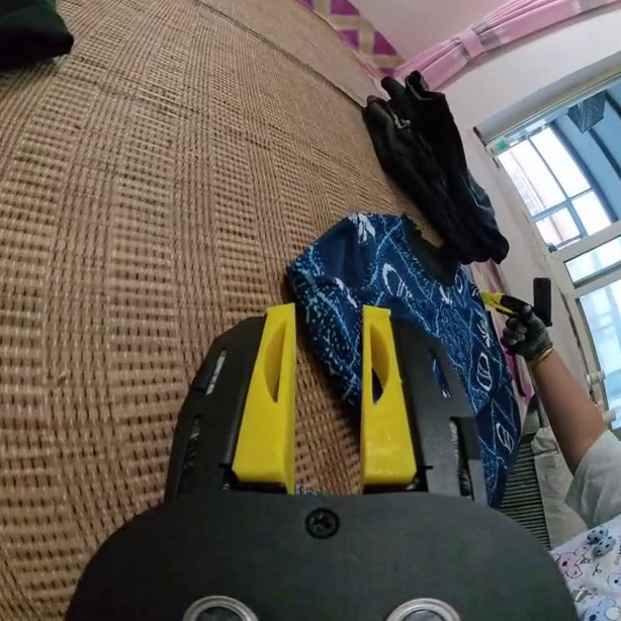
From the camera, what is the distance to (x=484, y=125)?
1219 mm

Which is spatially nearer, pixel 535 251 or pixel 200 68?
pixel 200 68

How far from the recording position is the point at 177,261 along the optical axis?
0.526 ft

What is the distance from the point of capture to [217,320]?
168 millimetres

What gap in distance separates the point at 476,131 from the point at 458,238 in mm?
1261

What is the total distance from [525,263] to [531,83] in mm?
1074

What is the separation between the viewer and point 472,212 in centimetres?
51.4

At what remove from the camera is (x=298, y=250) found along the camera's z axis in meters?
0.243

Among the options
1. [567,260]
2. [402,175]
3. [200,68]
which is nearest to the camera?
[200,68]

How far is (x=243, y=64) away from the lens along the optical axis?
0.965 ft

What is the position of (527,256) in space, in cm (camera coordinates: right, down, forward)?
(106.3, -26.5, 113.0)

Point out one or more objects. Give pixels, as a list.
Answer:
- blue long sleeve (410, 307)
- woven mat (96, 215)

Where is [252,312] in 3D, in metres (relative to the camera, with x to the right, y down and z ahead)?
(-0.039, 0.001, 0.187)

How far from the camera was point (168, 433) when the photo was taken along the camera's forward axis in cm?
12.4

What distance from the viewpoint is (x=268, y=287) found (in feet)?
0.666

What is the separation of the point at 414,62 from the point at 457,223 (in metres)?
1.598

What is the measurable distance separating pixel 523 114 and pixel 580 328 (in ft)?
4.038
